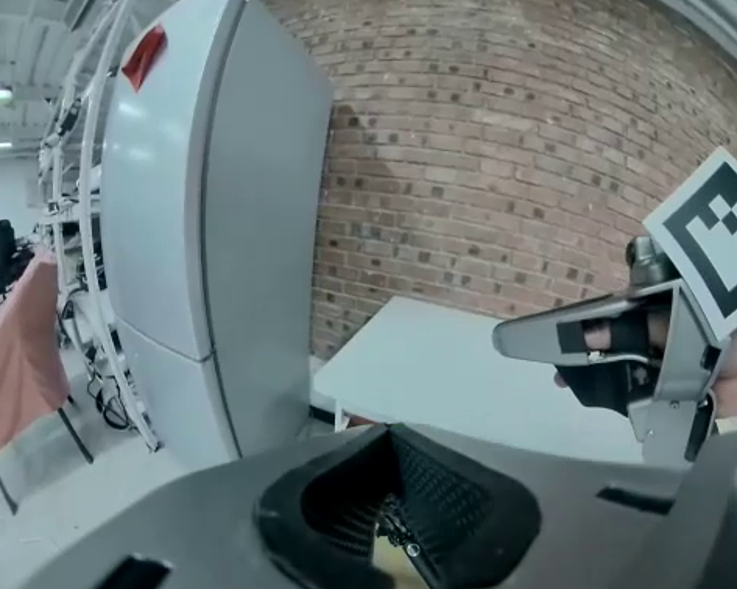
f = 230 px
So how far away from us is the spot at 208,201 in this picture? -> 0.419 m
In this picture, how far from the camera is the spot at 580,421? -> 0.316 m
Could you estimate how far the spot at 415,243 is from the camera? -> 0.851 m
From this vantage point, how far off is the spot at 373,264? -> 0.920 m
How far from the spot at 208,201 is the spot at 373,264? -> 0.612 m
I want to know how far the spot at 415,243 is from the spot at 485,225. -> 0.260 m
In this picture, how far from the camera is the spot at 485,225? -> 0.758 m
